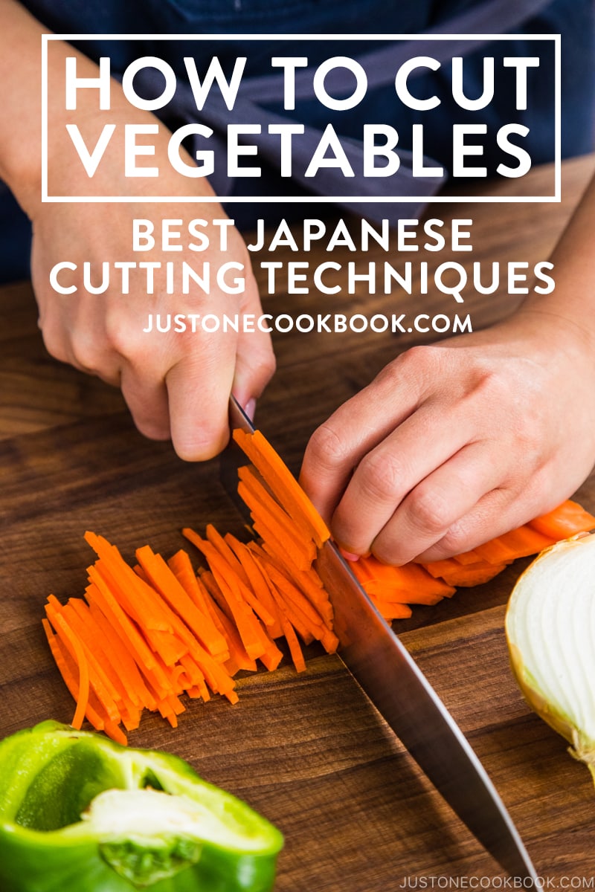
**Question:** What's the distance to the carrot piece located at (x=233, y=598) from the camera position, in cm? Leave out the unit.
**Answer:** 51.7

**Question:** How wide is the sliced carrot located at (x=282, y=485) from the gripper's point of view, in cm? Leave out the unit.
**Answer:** 0.9

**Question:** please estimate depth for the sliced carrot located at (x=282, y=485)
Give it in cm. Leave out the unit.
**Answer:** 51.1

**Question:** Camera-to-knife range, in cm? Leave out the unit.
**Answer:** 46.9

